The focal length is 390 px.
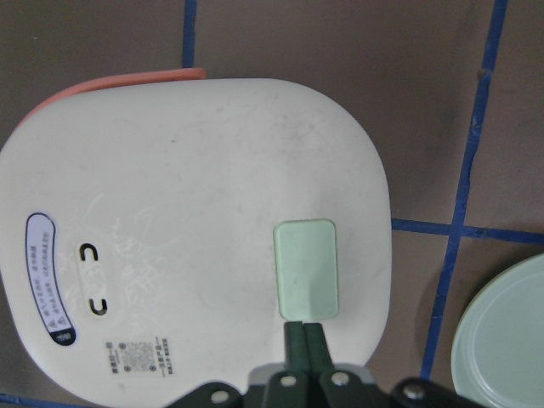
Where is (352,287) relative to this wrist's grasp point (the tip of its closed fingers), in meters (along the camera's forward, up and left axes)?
(0.010, 0.023, -0.022)

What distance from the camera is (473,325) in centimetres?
34.5

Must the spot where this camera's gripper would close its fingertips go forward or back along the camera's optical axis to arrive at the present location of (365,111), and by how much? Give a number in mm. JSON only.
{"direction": "forward", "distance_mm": 168}

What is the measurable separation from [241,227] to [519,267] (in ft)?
0.901

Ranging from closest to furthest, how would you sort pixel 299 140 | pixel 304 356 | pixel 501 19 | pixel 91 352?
1. pixel 304 356
2. pixel 299 140
3. pixel 91 352
4. pixel 501 19

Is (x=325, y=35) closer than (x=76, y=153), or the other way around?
(x=76, y=153)

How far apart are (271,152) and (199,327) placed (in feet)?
0.275

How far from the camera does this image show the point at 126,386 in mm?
185

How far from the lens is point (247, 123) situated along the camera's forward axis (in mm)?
157

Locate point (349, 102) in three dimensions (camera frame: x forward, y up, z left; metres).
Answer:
(0.327, 0.082, -0.060)

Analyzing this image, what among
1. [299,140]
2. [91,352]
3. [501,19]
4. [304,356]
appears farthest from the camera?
[501,19]

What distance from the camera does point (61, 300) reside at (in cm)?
17.5

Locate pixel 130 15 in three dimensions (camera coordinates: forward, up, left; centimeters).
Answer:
(32.4, 15.4, 12.1)

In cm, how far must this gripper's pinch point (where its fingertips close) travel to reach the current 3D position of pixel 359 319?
3.0

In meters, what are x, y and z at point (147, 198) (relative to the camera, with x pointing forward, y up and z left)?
(0.163, 0.001, 0.054)

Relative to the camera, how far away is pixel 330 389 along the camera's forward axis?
11.0cm

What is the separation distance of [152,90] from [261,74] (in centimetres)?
17.7

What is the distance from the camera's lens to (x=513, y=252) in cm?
34.6

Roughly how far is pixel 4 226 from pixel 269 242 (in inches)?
4.55

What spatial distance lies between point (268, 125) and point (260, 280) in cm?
6.5

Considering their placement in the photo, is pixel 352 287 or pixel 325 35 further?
pixel 325 35

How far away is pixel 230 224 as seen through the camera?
16.3 centimetres

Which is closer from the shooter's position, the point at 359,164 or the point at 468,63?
the point at 359,164

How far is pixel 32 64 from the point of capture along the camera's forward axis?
33.9cm

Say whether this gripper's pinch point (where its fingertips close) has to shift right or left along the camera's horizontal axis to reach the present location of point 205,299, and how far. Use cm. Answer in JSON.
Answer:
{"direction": "left", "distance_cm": 4.2}

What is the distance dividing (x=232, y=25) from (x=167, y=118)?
0.643 ft

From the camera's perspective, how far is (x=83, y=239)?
16.8cm
